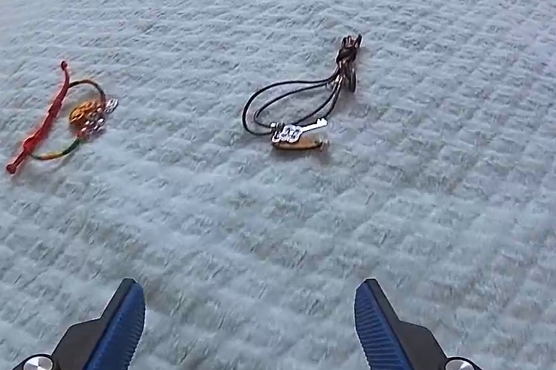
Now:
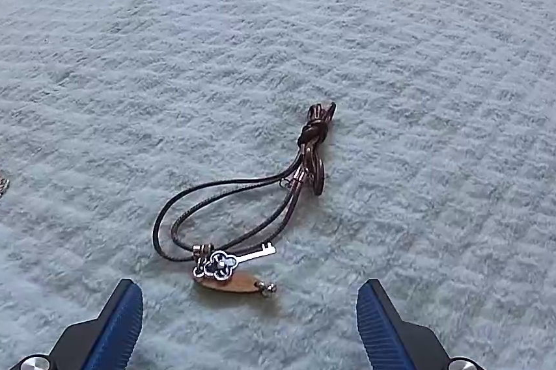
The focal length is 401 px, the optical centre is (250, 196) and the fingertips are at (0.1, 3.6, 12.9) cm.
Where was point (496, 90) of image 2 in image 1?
[486, 26]
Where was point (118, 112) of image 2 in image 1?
[201, 48]
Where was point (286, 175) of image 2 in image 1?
[329, 81]
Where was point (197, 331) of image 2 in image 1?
[277, 175]
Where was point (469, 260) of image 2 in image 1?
[463, 135]
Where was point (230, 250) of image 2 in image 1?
[296, 125]
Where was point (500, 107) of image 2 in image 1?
[489, 37]
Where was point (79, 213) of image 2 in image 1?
[182, 113]
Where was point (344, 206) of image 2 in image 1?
[371, 99]
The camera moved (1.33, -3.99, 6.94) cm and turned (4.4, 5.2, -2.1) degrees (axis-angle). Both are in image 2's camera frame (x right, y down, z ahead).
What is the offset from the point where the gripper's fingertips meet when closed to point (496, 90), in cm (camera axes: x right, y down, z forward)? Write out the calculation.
In image 1: (486, 26)
Lens distortion: too large to triangulate
Estimated depth: about 20.1 cm
Right of the camera: about 14.7 cm
Down from the camera: about -6.3 cm
Offset = (right, down, depth) - fingertips = (14.7, -6.3, 20.1) - (0.1, 3.6, 12.9) = (14.6, -9.9, 7.2) cm
If I closed now, would that point be between the fingertips? no
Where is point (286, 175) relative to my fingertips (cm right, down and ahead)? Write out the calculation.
In image 1: (329, 81)
Lens distortion: too large to triangulate
Estimated depth: about 16.4 cm
Right of the camera = (x - centre x) * depth / focal length = (286 - 250) * 16.4 / 401 = 1.5 cm
Down from the camera = (y - centre y) * depth / focal length = (175 - 196) * 16.4 / 401 = -0.9 cm
Offset = (right, down, depth) - fingertips = (1.5, -0.9, 16.4) - (0.1, 3.6, 12.9) = (1.4, -4.5, 3.5) cm
If I closed now, would that point be between the fingertips? no
